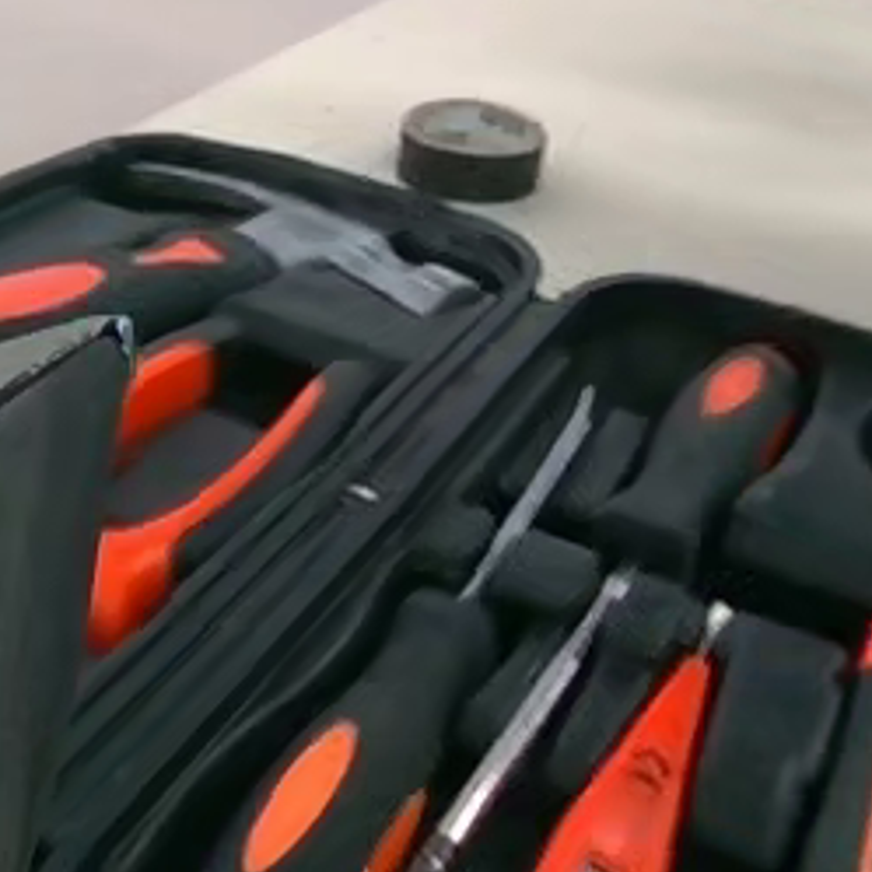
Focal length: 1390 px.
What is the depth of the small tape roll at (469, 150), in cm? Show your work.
True size ~ 4.9 cm
Edges: (400, 150), (544, 150)
Size in the image = 544 - 400 = 144 px
Depth = focal length * true size / size in the image = 1390 * 4.9 / 144 = 47.3 cm
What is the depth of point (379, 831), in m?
0.203
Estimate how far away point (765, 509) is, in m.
0.282
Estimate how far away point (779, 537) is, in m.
0.278
